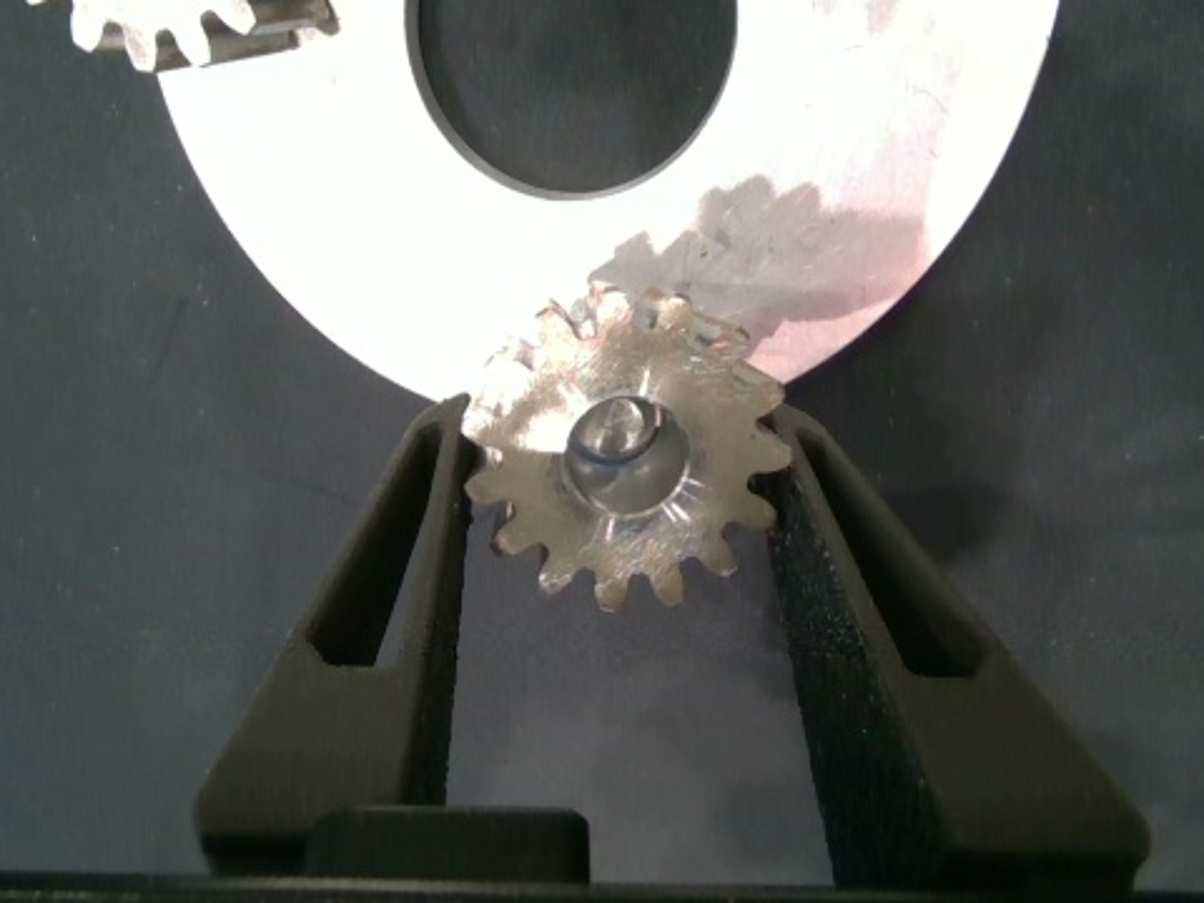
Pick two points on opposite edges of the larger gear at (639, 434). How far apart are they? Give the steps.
True size ≈ 3.7 cm
Opposite edges: (541, 546), (734, 328)
Size in pixels = √((734 - 541)² + (546 - 328)²) = 291 px
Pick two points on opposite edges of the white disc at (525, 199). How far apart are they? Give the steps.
True size ≈ 12.7 cm
Opposite edges: (211, 199), (976, 199)
Size in pixels = 976 - 211 = 765 px
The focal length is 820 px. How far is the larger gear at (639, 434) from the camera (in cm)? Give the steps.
Depth = focal length · true size / size in pixels = 820 · 3.7 / 291 = 10.4 cm
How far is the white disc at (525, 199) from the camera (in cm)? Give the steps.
Depth = focal length · true size / size in pixels = 820 · 12.7 / 765 = 13.6 cm
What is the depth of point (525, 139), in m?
0.135
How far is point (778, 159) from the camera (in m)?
0.128
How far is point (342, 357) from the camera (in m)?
0.162
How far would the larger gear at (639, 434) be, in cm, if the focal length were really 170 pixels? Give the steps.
Depth = focal length · true size / size in pixels = 170 · 3.7 / 291 = 2.2 cm
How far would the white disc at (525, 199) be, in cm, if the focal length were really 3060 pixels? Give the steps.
Depth = focal length · true size / size in pixels = 3060 · 12.7 / 765 = 50.8 cm
